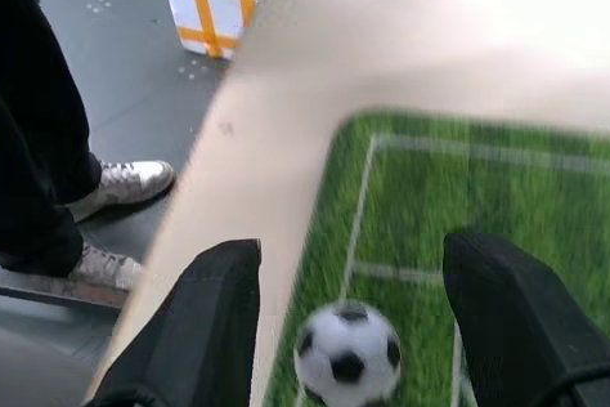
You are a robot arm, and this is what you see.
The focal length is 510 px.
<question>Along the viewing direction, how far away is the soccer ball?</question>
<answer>10.1 centimeters.</answer>
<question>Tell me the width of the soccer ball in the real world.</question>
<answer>2.2 centimeters.</answer>
